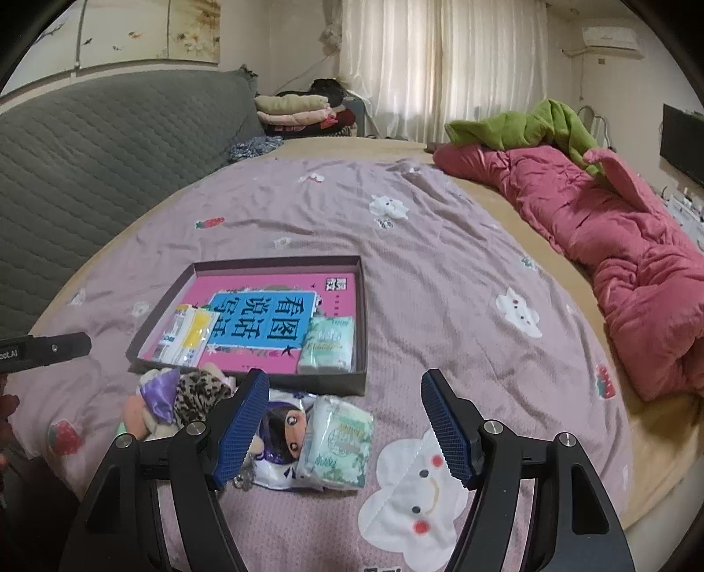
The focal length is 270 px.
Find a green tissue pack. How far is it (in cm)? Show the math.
Position in the image: (328, 344)
Edges: (304, 345), (354, 345)
Size in the image = 354 - 304 = 50 px
Real size ≈ 5.2 cm
Distance from the camera = focal length * real size / size in the image = 270 * 5.2 / 50 = 28.1 cm
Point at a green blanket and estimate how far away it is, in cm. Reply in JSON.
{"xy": [519, 126], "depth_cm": 68.9}
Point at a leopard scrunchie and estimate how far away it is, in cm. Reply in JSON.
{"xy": [198, 392], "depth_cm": 19.7}
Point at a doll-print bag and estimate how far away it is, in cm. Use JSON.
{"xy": [282, 429], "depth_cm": 21.3}
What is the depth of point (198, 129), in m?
0.93
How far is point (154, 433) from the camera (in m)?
0.18
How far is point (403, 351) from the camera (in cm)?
31.2
